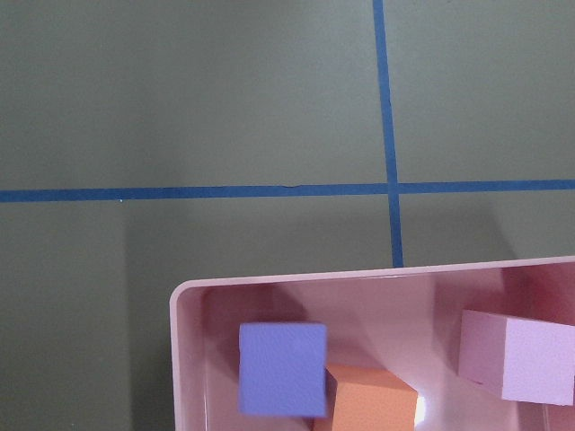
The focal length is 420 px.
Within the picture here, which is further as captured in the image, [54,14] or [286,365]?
[54,14]

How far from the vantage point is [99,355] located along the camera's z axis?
349 mm

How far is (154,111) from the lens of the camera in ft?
1.230

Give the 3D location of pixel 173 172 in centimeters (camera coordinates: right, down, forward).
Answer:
(-10.1, -4.0, 37.1)

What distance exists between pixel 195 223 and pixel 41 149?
147 mm

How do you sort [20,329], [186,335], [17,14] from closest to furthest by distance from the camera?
1. [186,335]
2. [20,329]
3. [17,14]

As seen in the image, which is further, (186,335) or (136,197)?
(136,197)

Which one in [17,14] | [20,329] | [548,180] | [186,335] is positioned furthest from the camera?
[548,180]

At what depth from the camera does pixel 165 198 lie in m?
0.368

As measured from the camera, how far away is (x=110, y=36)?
1.237 ft

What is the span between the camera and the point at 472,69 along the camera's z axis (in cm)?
41.3

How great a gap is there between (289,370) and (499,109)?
320 mm

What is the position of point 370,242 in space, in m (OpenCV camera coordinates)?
(0.077, 0.024, 0.384)

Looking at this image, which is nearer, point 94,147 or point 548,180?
point 94,147

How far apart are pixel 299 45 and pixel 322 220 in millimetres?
168

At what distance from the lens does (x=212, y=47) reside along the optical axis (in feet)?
1.268

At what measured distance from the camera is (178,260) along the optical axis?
364 mm

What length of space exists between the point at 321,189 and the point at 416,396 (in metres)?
0.187

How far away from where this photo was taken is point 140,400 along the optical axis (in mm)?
349

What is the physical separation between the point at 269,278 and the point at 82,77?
259mm

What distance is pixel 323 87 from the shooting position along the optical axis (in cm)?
39.4

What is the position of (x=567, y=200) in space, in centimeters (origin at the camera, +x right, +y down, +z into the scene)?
(27.6, -1.6, 41.0)

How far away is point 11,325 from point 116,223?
11.8 cm
